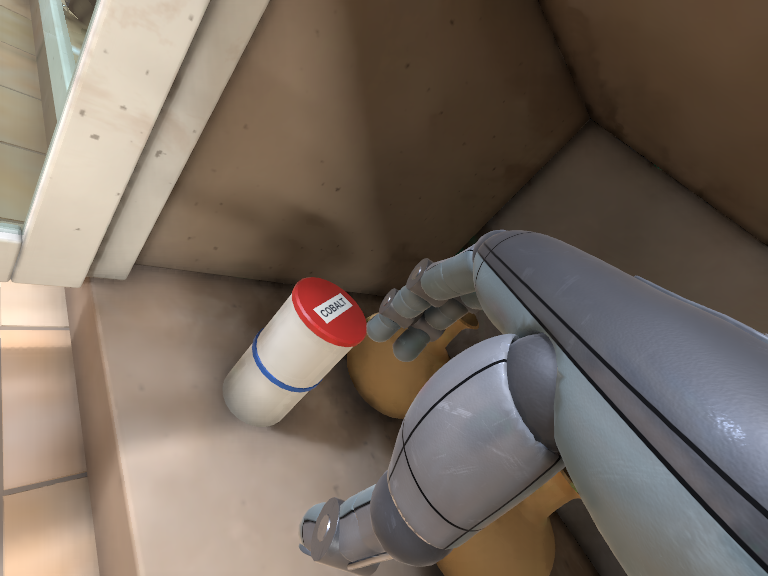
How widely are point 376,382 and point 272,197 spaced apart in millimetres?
235

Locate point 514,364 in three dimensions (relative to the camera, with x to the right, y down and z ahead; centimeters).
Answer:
(2.9, 1.7, 8.5)

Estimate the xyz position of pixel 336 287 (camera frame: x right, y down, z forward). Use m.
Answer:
(-0.044, 0.000, 0.354)

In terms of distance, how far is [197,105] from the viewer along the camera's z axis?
288mm

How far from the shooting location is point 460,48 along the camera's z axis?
39.4 cm

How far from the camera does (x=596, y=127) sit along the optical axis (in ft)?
1.998

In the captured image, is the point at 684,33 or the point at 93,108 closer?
the point at 93,108

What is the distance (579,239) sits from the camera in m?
0.609

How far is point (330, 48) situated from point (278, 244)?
0.229 m

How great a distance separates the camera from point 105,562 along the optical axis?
10.60 inches

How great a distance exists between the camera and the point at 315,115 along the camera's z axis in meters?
0.371

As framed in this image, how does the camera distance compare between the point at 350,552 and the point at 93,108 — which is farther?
the point at 93,108

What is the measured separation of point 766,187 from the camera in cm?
35.5

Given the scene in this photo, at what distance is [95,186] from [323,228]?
0.257m

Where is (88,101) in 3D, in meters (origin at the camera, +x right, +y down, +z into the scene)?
(-0.181, -0.114, 0.235)

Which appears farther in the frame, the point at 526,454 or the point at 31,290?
the point at 31,290

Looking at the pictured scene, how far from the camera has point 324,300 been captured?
0.326 metres

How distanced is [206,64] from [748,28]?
33.5 cm

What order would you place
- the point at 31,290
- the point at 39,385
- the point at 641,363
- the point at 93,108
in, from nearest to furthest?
the point at 641,363 < the point at 93,108 < the point at 39,385 < the point at 31,290

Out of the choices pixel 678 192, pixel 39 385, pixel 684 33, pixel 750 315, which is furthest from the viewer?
pixel 678 192

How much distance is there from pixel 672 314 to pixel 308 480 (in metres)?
0.356

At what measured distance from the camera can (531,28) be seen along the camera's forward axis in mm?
420

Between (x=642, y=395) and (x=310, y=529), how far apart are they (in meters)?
0.136
